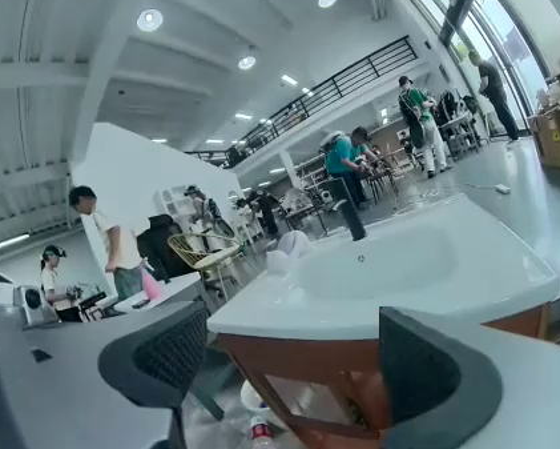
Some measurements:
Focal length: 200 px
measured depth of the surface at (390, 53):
163 inches
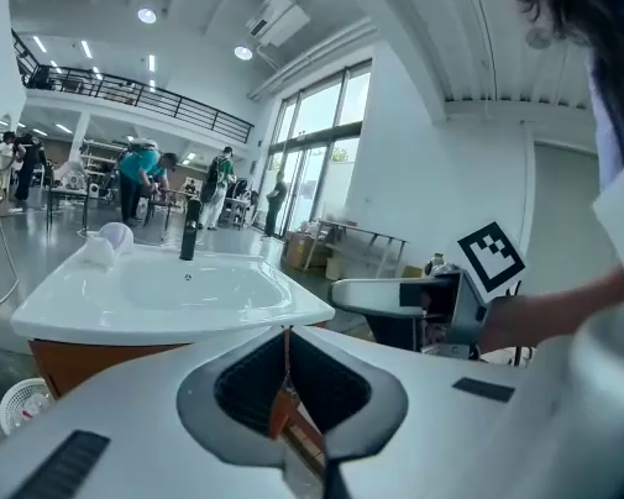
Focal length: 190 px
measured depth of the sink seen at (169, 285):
16 inches
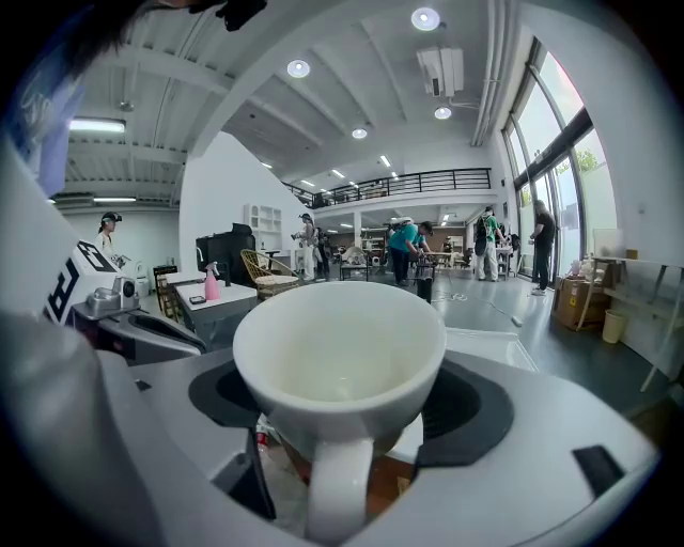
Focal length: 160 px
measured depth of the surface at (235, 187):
121 inches
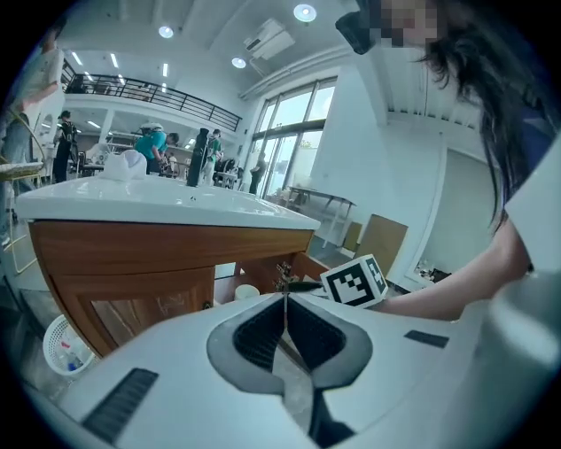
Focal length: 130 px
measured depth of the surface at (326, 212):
93 inches
